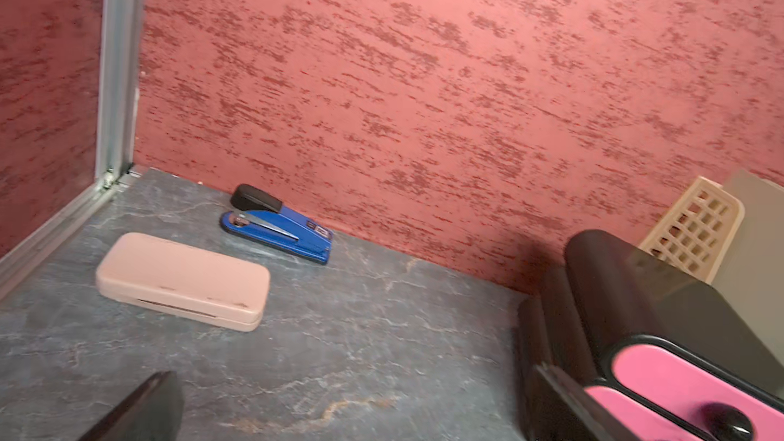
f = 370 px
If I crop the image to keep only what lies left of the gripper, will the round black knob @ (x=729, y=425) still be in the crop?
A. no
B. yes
A.
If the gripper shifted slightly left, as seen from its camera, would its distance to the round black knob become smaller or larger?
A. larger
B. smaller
A.
